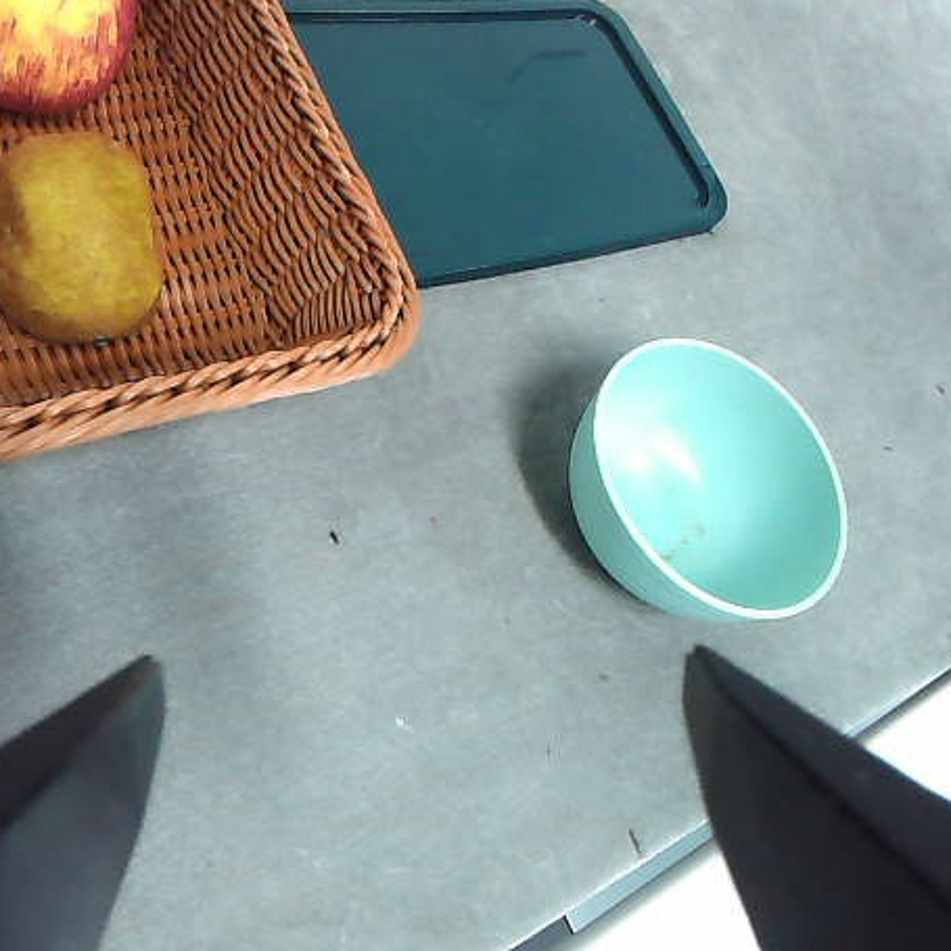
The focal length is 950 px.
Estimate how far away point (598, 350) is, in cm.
45.9
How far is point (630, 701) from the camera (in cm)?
38.2
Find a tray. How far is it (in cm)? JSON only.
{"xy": [506, 136], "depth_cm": 49.0}
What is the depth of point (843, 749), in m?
0.093
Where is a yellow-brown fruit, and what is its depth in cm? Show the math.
Location: (72, 237)
Edge pixels: (75, 132), (75, 341)
Apparent size = 341 - 132 = 209 px
Real size ~ 6.9 cm
Depth = focal length * real size / apparent size = 950 * 6.9 / 209 = 31.4 cm
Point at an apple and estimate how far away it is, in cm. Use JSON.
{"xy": [30, 19], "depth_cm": 31.9}
